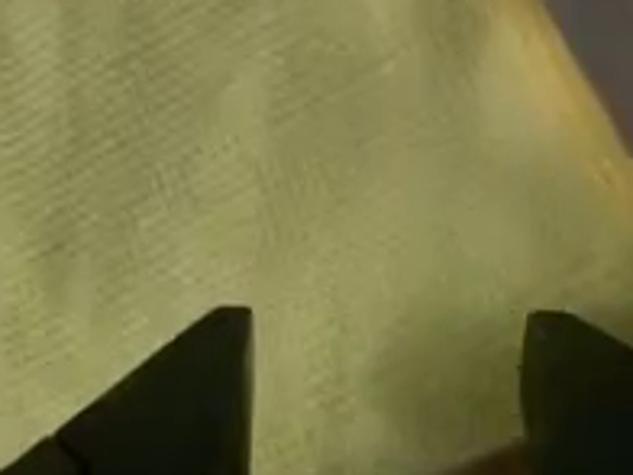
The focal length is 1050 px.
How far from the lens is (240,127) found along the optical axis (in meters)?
0.134

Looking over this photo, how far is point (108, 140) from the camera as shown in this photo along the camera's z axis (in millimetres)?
138

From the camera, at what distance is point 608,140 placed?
0.124 meters

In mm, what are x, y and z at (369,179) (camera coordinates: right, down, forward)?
(7, -7, 130)

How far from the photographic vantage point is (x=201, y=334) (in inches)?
3.87

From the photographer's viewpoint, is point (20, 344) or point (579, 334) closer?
point (579, 334)

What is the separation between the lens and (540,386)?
10.2 cm

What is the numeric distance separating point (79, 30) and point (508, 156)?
0.195 feet

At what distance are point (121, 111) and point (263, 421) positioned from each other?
1.75 inches

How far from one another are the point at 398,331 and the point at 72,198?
4.7 centimetres

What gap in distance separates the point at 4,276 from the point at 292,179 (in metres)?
0.042

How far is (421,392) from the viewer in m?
0.127

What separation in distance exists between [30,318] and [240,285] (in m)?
0.030

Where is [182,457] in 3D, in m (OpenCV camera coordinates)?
(-0.009, 0.015, 0.073)

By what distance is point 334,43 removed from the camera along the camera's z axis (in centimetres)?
13.2

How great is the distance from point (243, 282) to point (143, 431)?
0.057 m

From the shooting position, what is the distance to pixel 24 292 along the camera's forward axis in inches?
5.53

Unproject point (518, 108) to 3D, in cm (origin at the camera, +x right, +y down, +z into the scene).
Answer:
(2.4, -1.6, 12.6)

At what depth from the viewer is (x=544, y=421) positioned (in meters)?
0.100
